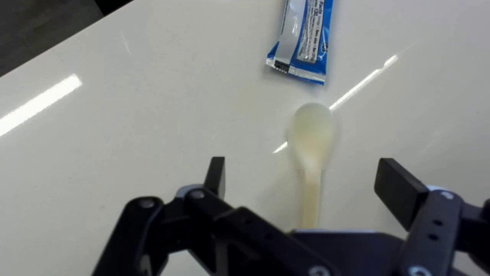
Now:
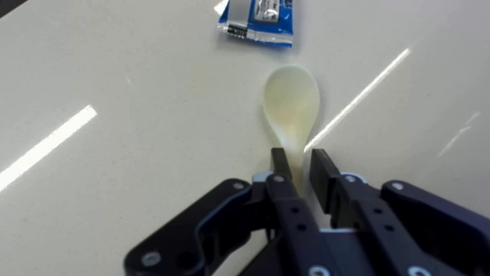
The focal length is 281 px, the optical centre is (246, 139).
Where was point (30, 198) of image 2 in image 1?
[106, 190]
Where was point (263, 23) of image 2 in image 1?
[303, 62]
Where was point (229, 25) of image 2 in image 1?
[276, 61]
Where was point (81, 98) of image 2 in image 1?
[149, 109]
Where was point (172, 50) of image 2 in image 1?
[225, 76]
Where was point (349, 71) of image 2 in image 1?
[365, 107]
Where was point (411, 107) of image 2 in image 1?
[409, 142]
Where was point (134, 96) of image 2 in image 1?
[193, 112]
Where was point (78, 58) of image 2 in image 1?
[147, 75]
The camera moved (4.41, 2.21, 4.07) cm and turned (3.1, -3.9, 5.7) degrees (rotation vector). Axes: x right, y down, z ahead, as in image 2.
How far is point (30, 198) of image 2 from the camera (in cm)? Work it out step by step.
In image 1: (106, 190)
Lens distortion: small
Without the rotation = (106, 190) rotated by (-3.1, 3.9, -5.7) degrees = (134, 217)
Shift in x = 134 - 30 = 104 px
Pixels from centre = 134 - 246 = -112 px
Depth = (focal length * move right - pixels from centre * move ahead) / shift = (281 * 4.41 - (-112) * 4.07) / 104 = (1239.21 - (-455.84)) / 104 = 1695.05 / 104 = 16.3 cm
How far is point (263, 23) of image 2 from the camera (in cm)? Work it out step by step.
In image 1: (303, 62)
Lens distortion: small
Without the rotation = (303, 62) rotated by (-3.1, 3.9, -5.7) degrees = (315, 71)
Shift in x = 315 - 263 = 52 px
Pixels from centre = 315 - 246 = 69 px
Depth = (focal length * move right - pixels from centre * move ahead) / shift = (281 * 4.41 - 69 * 4.07) / 52 = (1239.21 - 280.83) / 52 = 958.38 / 52 = 18.4 cm
